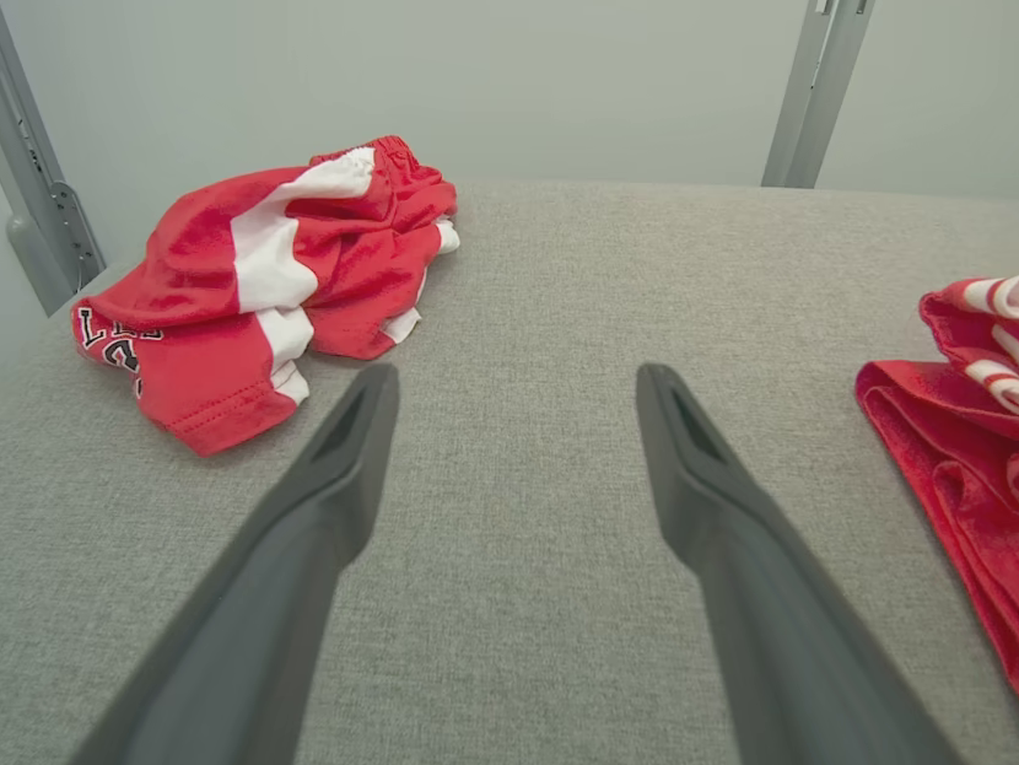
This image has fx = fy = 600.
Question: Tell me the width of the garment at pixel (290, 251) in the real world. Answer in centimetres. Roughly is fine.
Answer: approx. 9 centimetres

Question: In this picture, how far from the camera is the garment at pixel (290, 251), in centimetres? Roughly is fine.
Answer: approx. 29 centimetres

